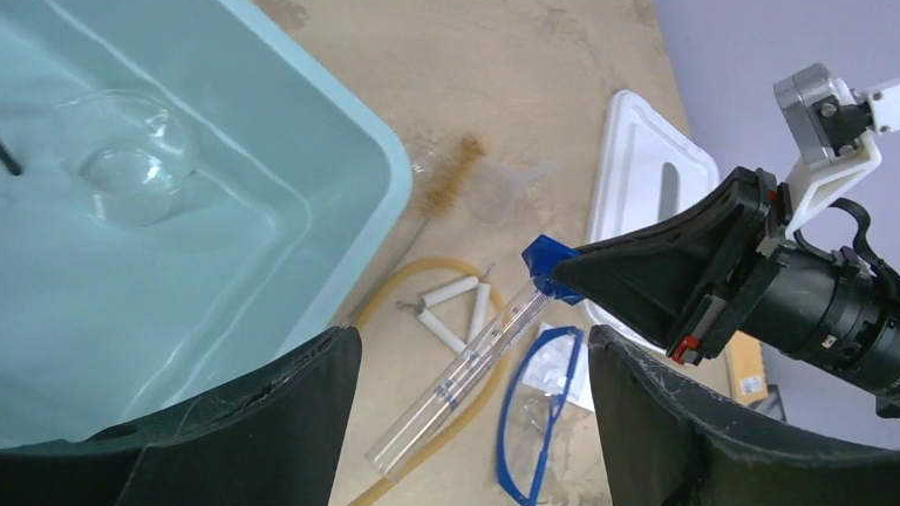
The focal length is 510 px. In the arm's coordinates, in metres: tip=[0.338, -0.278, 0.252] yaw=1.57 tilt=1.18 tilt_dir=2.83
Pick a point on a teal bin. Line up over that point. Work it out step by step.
Teal bin: at (144, 312)
Where the gripper would land: (273, 361)
Error right in the picture ≈ -0.076 m
Error up in the picture ≈ 0.026 m
Picture right, in the arm's axes = (cos(yaw), sin(yaw)) = (cos(1.57), sin(1.57)) = (0.001, 1.000)
Picture up, in the arm's axes = (-sin(yaw), cos(yaw)) = (-1.000, 0.001)
Move = error right × picture right + error up × picture up = -0.076 × (0.001, 1.000) + 0.026 × (-1.000, 0.001) = (-0.026, -0.076) m
Goal = tip + move = (0.338, -0.278) + (-0.026, -0.076) = (0.312, -0.354) m
Distance to move = √((-0.026)² + (-0.076)²) = 0.080 m
Lined up to begin with (within 0.02 m)? 0.080 ≥ 0.02, so no
